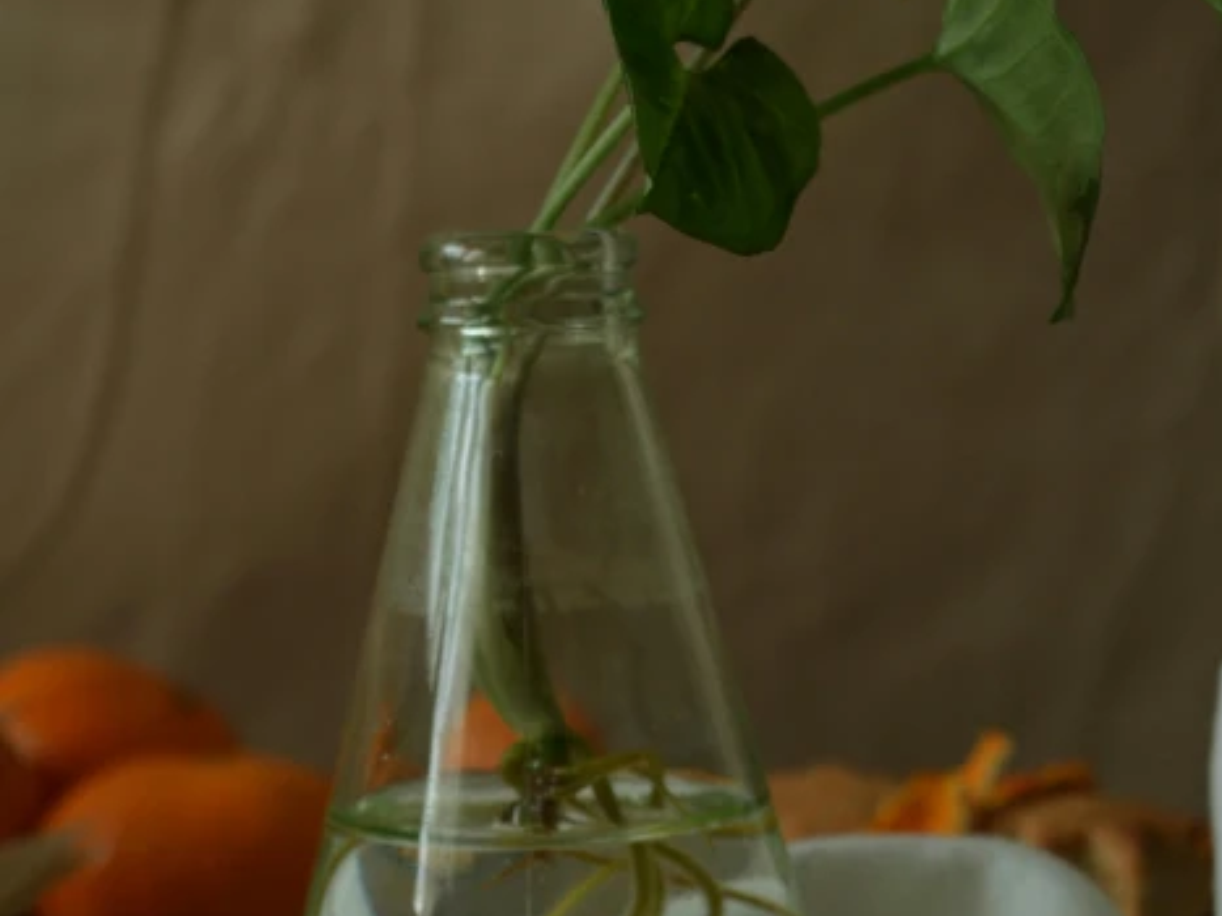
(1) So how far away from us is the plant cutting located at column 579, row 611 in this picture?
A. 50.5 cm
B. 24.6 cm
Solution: A. 50.5 cm
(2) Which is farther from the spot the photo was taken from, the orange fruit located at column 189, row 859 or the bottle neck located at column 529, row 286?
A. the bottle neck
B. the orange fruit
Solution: B. the orange fruit
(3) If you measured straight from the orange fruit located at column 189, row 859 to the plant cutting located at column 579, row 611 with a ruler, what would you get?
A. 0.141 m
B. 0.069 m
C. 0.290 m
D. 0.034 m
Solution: C. 0.290 m
